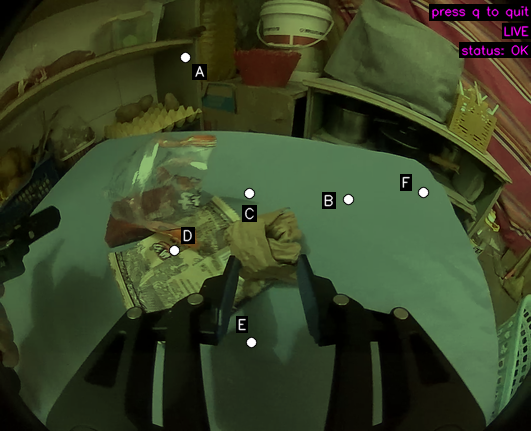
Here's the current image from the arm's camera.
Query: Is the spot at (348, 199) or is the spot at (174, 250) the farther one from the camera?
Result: The spot at (348, 199)
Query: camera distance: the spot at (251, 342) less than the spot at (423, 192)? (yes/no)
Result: Yes
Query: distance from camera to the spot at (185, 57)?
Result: ~507 mm
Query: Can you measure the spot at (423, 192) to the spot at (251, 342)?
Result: ~296 mm
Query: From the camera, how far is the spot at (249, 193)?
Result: ~220 mm
